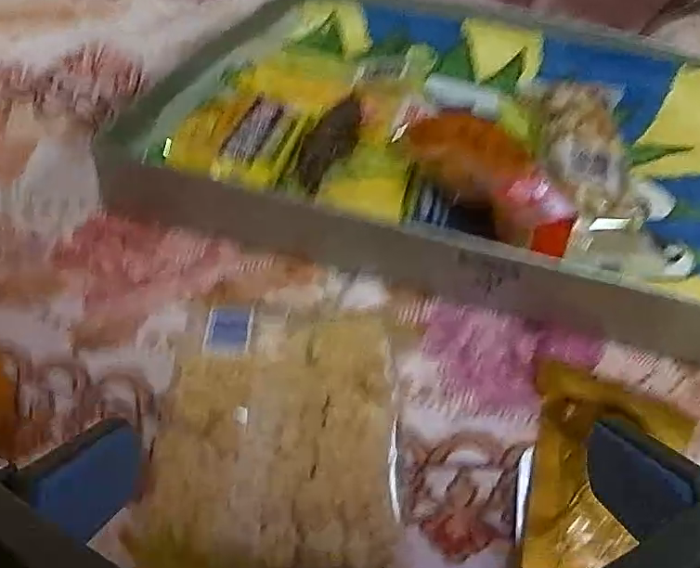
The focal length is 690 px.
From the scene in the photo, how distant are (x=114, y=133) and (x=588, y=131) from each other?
0.761 feet

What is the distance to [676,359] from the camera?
260mm

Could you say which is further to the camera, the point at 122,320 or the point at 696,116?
the point at 696,116

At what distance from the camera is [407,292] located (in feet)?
0.930

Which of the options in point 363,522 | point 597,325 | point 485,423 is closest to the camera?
point 363,522

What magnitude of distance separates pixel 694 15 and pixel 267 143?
490mm

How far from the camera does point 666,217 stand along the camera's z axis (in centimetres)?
32.5

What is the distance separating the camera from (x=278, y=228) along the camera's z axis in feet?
0.943

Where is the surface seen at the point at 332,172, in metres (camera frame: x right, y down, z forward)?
(-0.009, -0.055, 0.340)

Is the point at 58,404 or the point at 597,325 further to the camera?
the point at 597,325

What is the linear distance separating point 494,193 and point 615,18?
0.436 m

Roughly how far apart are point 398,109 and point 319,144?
0.069 m

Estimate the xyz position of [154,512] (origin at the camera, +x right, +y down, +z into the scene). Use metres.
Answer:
(-0.056, 0.066, 0.187)

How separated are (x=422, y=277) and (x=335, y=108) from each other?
0.140 metres

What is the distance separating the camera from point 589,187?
29.1 centimetres

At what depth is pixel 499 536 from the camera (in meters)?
0.205

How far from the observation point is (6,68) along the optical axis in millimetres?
383

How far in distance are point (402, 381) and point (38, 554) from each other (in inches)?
7.48

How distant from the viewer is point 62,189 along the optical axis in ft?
1.013

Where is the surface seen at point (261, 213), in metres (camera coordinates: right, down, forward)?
(-0.037, -0.029, 0.286)

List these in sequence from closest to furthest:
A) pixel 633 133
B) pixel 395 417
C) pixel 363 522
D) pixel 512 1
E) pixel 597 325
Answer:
1. pixel 363 522
2. pixel 395 417
3. pixel 597 325
4. pixel 633 133
5. pixel 512 1

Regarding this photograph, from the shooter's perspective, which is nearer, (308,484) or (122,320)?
(308,484)

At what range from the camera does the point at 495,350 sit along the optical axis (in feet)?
0.858
